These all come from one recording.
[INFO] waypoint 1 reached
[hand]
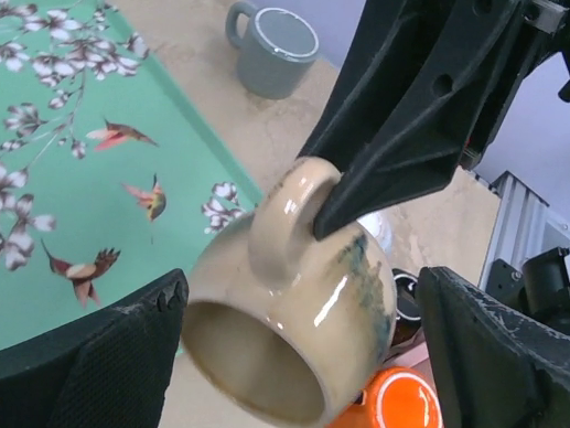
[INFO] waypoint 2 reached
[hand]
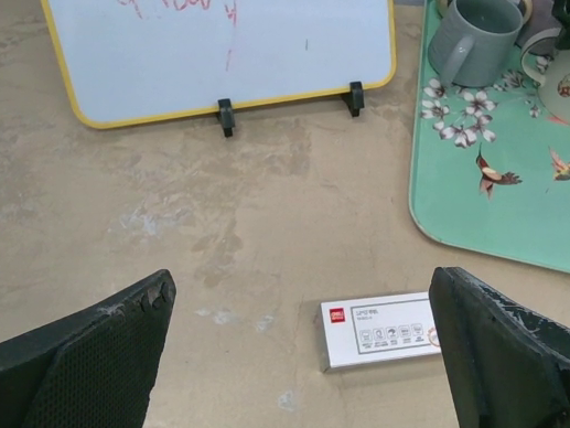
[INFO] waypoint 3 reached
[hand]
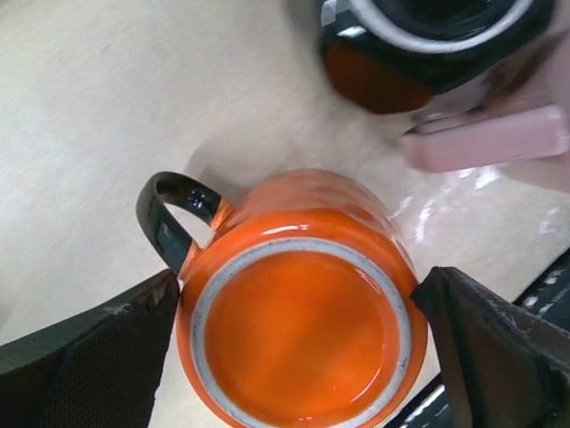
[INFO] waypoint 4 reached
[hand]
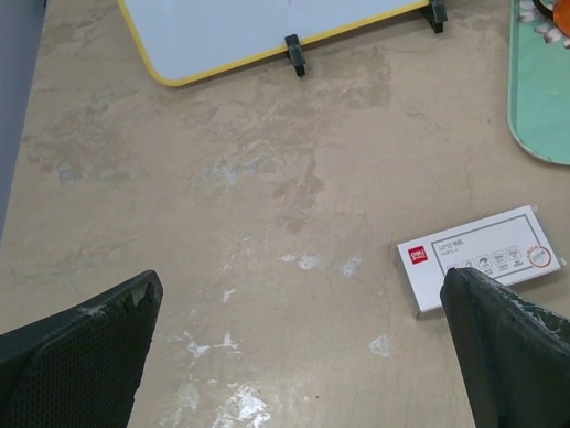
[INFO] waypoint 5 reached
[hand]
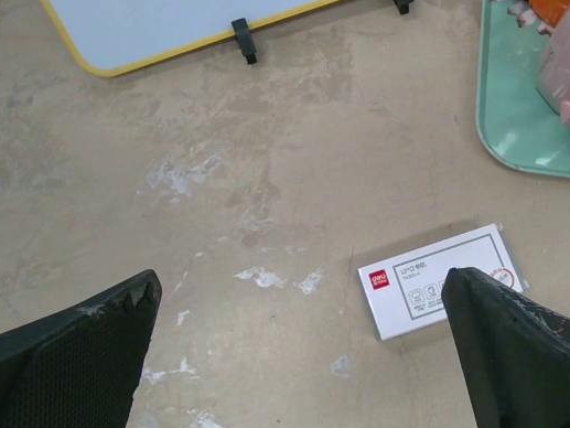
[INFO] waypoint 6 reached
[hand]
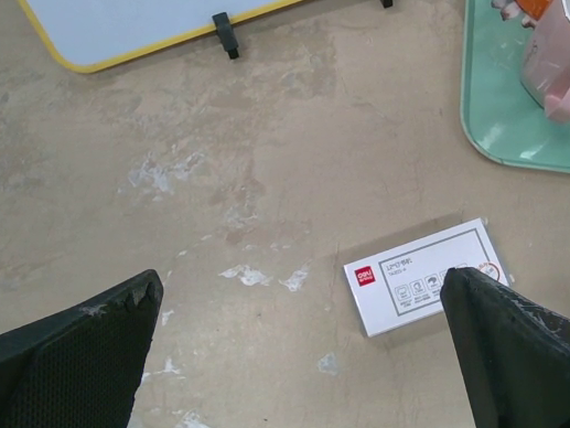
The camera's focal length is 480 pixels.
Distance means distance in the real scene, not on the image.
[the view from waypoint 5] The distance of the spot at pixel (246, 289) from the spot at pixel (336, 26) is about 10 inches.
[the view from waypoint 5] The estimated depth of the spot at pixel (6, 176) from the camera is 18 inches.
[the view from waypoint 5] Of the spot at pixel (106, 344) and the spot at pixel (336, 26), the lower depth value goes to the spot at pixel (106, 344).
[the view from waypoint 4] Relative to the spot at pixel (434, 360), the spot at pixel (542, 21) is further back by 4 inches.
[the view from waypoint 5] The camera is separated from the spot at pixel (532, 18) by 16 inches.
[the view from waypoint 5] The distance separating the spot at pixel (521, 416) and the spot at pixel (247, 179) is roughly 13 inches.
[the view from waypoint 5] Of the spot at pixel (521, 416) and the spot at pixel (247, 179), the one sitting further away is the spot at pixel (247, 179).
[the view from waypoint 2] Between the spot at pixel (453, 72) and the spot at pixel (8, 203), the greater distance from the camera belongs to the spot at pixel (453, 72).
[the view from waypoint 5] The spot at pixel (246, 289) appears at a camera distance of 15 inches.
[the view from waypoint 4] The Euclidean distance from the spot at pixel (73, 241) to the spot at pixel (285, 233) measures 8 inches.
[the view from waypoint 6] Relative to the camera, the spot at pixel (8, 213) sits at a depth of 17 inches.
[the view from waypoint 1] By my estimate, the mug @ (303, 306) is 7 inches from the camera.
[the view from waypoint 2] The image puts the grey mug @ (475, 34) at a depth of 21 inches.
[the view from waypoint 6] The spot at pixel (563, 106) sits 12 inches from the camera.
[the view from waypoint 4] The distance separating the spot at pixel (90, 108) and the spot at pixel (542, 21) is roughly 19 inches.
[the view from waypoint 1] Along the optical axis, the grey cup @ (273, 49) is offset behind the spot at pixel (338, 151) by 15 inches.
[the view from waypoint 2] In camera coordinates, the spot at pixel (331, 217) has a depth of 19 inches.
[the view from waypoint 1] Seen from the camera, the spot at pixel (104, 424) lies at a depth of 4 inches.
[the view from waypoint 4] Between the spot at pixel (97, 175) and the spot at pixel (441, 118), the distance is 13 inches.
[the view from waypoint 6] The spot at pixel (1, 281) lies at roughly 16 inches from the camera.
